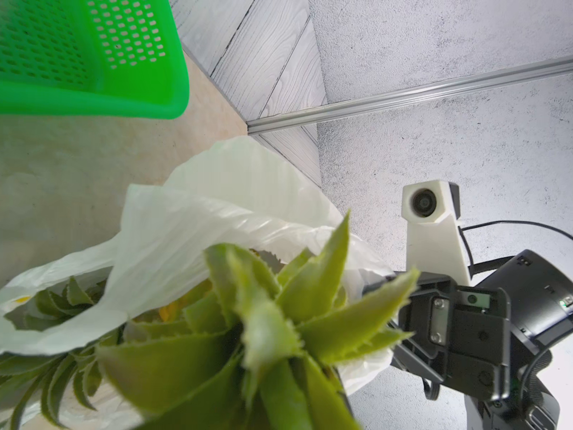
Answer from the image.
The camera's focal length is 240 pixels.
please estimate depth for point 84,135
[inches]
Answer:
About 12 inches
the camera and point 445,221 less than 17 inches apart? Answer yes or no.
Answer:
Yes
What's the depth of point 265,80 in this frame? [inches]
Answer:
About 25 inches
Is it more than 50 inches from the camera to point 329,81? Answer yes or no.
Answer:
No
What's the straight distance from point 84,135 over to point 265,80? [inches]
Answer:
About 18 inches
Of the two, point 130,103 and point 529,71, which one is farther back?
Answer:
Point 529,71
